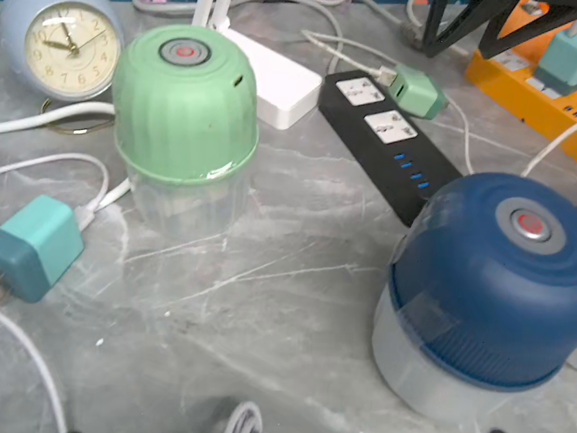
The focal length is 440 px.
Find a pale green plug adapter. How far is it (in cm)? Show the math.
Position in the image: (415, 92)
Edge pixels: (393, 81), (444, 107)
Apparent size = √((444 − 393)² + (107 − 81)²) = 57 px
Physical size ≈ 5.3 cm
Depth = focal length × physical size ÷ apparent size = 440 × 5.3 ÷ 57 = 40.9 cm
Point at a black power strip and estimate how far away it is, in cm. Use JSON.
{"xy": [406, 168], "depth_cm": 33.4}
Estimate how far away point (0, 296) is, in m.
0.258
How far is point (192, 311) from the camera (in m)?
0.268
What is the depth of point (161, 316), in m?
0.263
